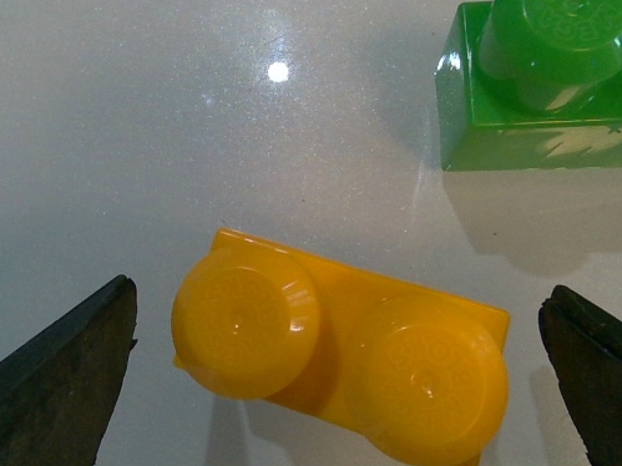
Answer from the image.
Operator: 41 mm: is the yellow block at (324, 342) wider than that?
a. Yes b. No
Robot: b. No
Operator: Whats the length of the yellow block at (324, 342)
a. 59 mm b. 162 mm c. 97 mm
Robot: a. 59 mm
